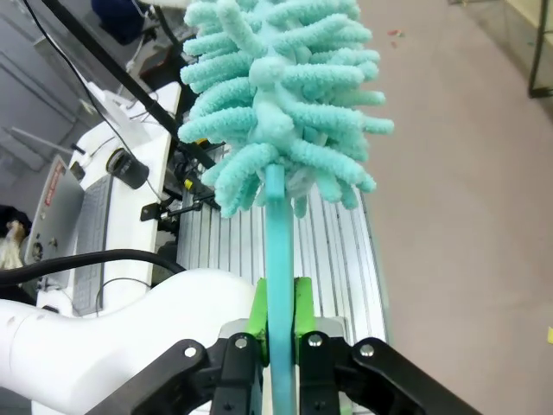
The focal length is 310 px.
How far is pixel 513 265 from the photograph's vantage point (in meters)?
0.366

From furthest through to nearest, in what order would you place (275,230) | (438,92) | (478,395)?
(438,92) → (478,395) → (275,230)

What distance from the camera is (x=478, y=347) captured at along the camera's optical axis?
13.54 inches

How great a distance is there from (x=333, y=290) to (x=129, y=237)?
0.528 meters

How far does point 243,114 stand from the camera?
0.318ft

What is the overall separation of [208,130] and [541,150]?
1.935 ft

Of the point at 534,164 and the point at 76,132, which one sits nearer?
the point at 534,164

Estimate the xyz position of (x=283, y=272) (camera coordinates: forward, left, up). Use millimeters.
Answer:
(108, -3, -21)

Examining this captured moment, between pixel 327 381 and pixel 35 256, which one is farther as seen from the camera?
pixel 35 256

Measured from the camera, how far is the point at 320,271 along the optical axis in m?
0.641

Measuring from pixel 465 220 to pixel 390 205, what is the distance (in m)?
0.126

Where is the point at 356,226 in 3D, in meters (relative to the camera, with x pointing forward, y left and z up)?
(0.635, -0.166, -0.026)

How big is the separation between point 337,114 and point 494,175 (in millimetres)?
485

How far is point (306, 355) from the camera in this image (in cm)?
9.4

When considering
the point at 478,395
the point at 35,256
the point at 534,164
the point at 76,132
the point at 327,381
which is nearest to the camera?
the point at 327,381

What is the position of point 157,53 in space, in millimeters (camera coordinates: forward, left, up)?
(2099, 924, 1249)

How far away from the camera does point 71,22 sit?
297mm

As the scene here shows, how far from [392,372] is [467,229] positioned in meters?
0.427

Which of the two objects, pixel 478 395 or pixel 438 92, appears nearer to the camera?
pixel 478 395

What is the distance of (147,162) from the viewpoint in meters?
0.856

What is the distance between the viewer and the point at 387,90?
1.949 feet

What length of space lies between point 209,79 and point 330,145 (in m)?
0.048

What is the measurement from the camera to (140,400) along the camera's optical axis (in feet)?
0.230
